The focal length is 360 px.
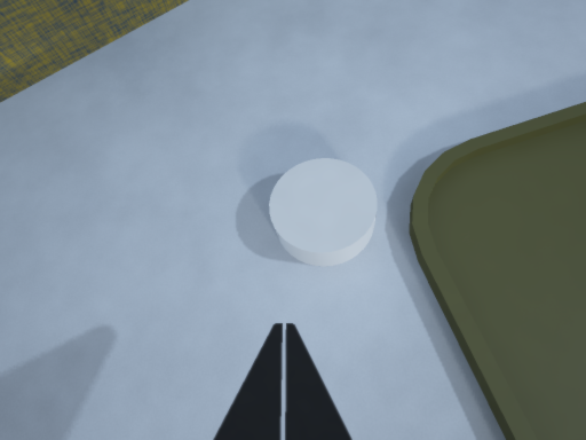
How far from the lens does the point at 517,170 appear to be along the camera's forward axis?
187 mm

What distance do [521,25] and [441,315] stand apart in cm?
20.6

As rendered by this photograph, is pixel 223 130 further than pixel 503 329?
Yes

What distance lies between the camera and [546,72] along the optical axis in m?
0.217

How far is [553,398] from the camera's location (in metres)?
0.140

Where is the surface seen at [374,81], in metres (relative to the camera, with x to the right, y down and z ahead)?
(0.053, -0.090, 0.232)

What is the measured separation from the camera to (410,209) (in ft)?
0.616

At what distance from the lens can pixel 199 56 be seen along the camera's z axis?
26.8 cm

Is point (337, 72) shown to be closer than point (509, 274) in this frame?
No

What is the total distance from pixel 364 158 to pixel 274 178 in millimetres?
54

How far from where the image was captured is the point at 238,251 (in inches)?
7.51

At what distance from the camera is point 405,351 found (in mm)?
158

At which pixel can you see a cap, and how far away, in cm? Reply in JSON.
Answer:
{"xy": [324, 211], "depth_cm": 17.3}

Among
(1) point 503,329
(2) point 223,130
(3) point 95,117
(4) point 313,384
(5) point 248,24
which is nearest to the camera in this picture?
(4) point 313,384

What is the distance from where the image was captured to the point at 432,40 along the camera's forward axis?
0.242 metres

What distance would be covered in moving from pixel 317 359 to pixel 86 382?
11.1cm

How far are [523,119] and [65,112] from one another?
302 mm

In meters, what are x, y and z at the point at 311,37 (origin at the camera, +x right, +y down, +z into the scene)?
(0.014, -0.133, 0.260)
